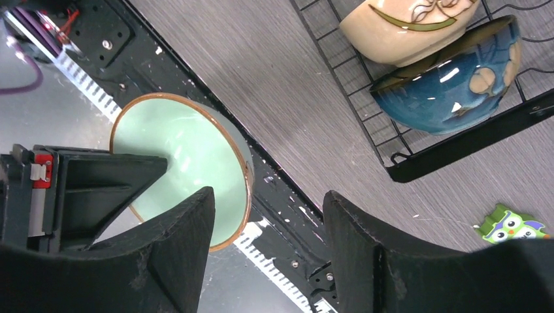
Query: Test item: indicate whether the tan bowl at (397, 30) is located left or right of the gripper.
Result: right
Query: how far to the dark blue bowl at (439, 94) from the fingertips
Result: 16.2 cm
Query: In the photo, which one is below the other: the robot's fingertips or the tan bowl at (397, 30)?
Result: the robot's fingertips
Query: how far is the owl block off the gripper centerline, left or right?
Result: 29.8 cm right
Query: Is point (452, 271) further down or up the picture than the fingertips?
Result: down
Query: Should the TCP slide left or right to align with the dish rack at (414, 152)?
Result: right
